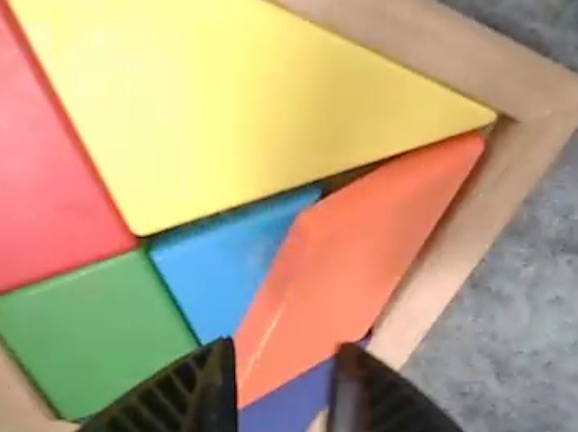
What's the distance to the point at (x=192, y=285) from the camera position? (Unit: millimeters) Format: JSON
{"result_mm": 148}
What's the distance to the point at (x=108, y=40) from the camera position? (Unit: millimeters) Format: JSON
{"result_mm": 125}
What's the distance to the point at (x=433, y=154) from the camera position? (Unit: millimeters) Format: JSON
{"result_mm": 134}
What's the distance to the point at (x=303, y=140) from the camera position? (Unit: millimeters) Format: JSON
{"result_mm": 134}
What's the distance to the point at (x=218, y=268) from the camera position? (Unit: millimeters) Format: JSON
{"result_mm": 146}
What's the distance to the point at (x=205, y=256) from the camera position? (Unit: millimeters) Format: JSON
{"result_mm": 145}
